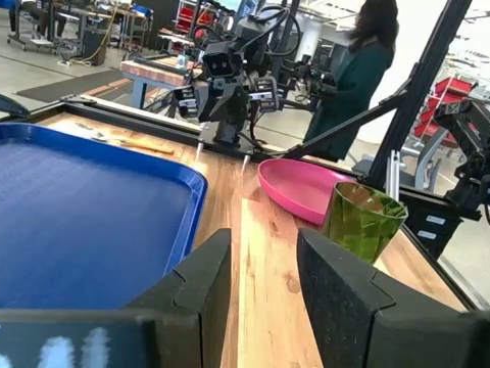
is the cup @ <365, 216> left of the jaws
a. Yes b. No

b

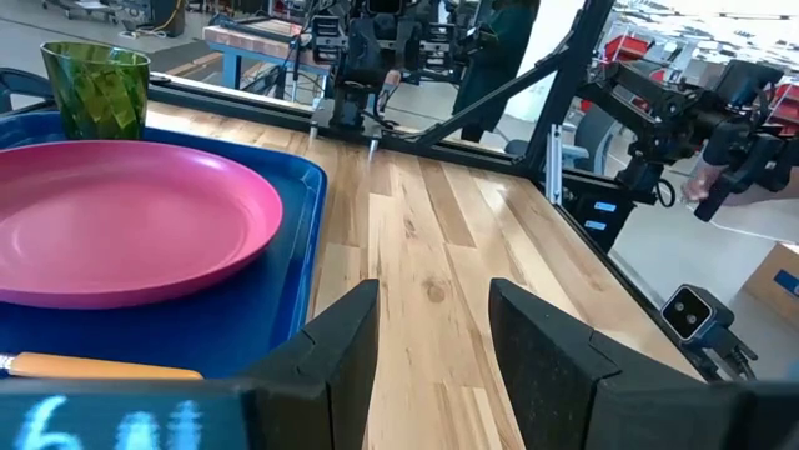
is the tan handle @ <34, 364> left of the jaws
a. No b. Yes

b

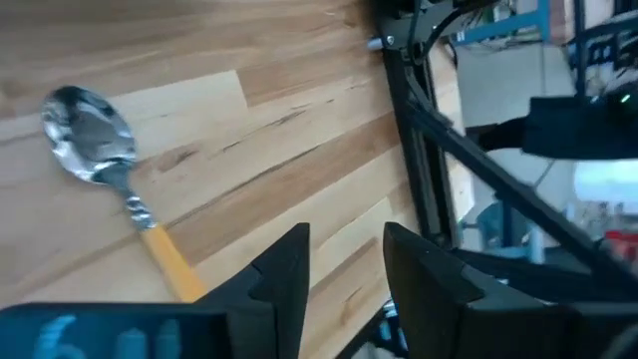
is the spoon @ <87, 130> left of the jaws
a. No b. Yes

b

